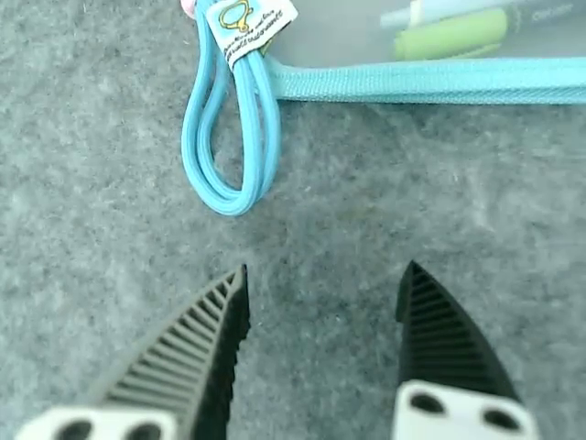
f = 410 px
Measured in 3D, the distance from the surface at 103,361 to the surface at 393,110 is 14cm.
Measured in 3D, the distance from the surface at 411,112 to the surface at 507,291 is 7cm.
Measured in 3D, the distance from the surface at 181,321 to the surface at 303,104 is 10cm.
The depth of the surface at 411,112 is 16cm.
